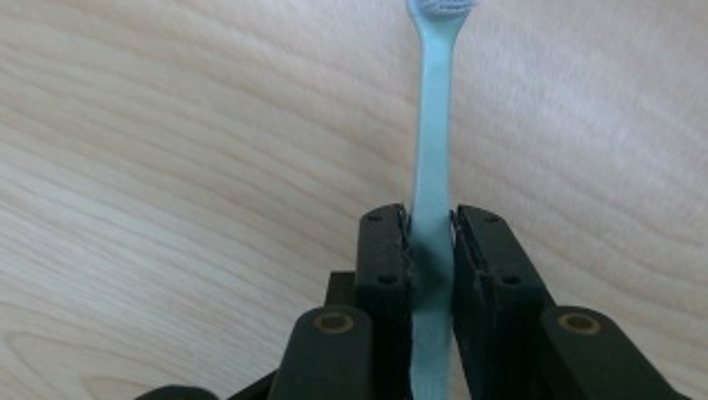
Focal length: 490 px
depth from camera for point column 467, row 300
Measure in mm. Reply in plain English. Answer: Point column 467, row 300 sits 87 mm from the camera.
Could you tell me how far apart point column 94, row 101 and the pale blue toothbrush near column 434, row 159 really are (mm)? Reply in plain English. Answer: Point column 94, row 101 and the pale blue toothbrush near column 434, row 159 sit about 104 mm from each other.
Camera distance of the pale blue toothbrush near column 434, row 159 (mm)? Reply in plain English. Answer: The camera sees the pale blue toothbrush near column 434, row 159 at a depth of 98 mm.
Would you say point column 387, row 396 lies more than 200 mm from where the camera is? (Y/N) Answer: N
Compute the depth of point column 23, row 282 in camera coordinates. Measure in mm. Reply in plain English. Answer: Point column 23, row 282 lies at roughly 156 mm from the camera.
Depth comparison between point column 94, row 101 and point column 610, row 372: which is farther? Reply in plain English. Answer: Looking at point column 94, row 101 and point column 610, row 372, the one further back is point column 94, row 101.
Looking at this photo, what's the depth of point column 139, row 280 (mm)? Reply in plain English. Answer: In camera coordinates, point column 139, row 280 has a depth of 151 mm.
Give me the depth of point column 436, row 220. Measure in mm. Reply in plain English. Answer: From where the picture was taken, point column 436, row 220 is about 98 mm away.
